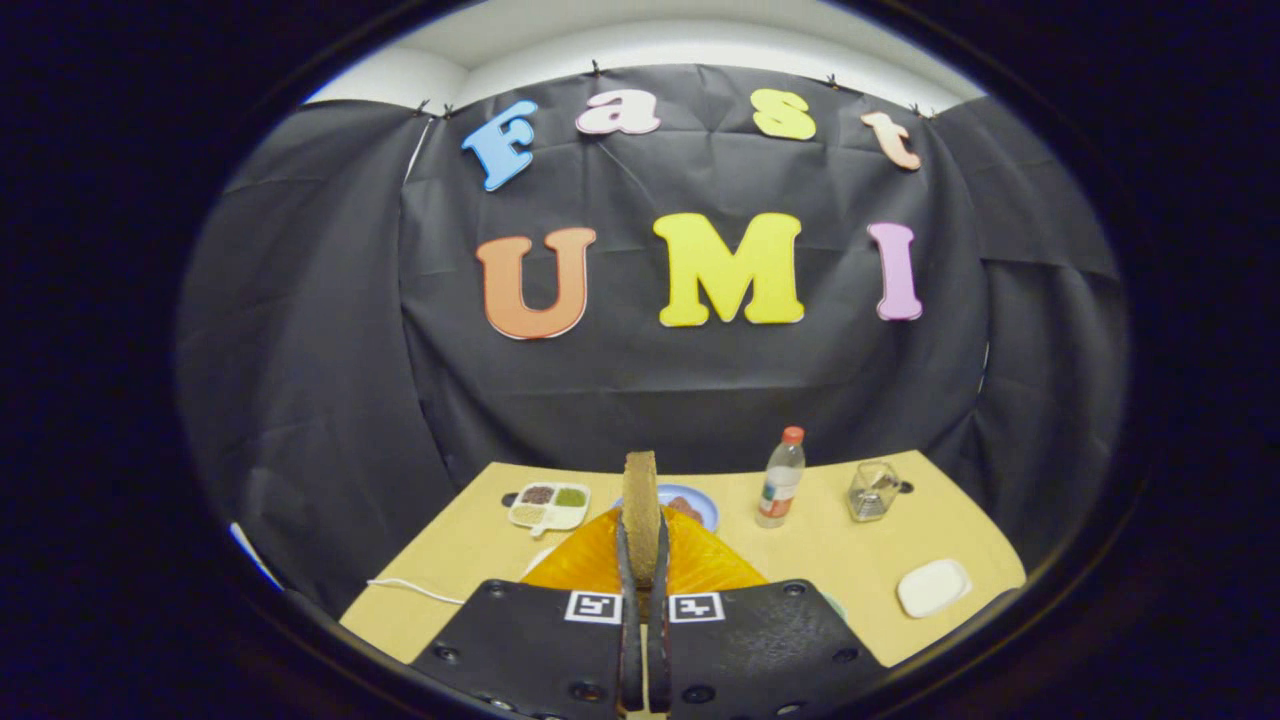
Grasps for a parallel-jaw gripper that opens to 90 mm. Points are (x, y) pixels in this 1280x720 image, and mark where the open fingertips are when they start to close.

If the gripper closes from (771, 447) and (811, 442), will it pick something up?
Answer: Yes

